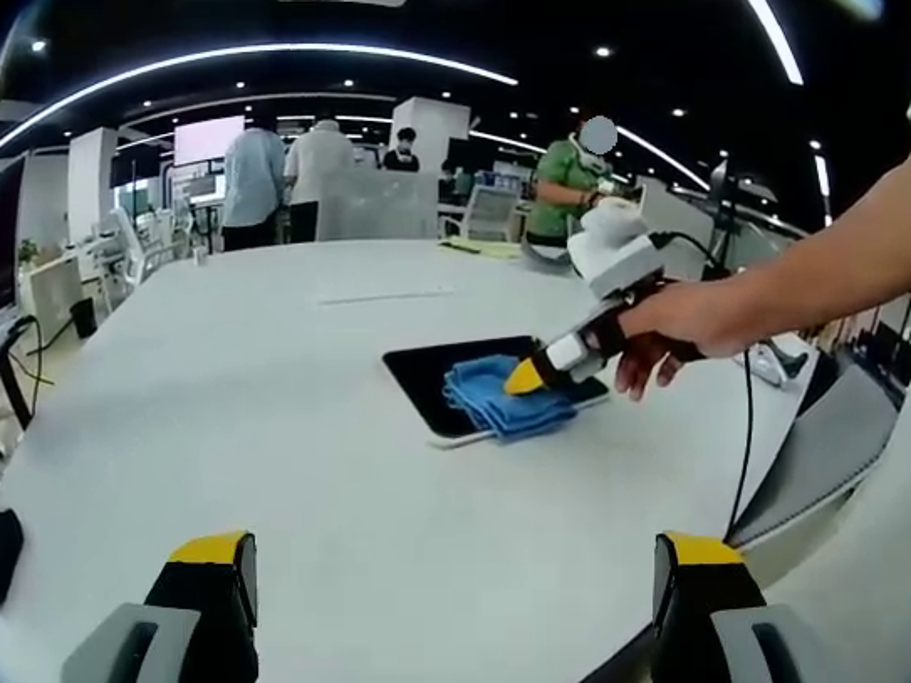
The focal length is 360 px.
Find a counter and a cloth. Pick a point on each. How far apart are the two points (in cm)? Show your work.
Counter: pixel (307, 475), depth: about 25.0 cm
Cloth: pixel (500, 395), depth: about 33.6 cm
Gap across the image: about 16.8 cm
Depth gap = 33.6 - 25.0 = 8.6 cm
Distance = sqrt(gap across the image^2 + depth gap^2) = sqrt(16.8^2 + 8.6^2) = 18.9 cm
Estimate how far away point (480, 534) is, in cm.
22.4
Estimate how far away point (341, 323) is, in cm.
49.4
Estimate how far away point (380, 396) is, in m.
0.35
